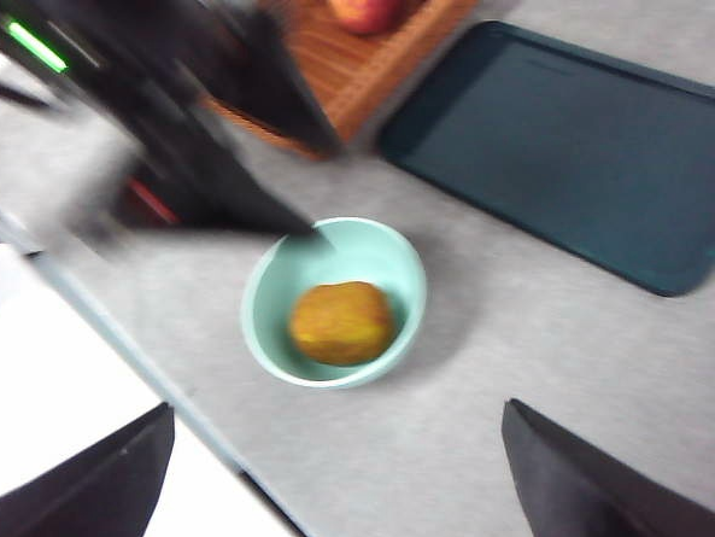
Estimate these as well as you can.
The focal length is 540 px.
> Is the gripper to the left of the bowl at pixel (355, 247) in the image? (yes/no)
yes
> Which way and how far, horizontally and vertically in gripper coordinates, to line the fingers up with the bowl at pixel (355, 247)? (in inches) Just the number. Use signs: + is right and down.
0.5, 1.7
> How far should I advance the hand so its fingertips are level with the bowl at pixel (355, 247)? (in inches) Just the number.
10.8
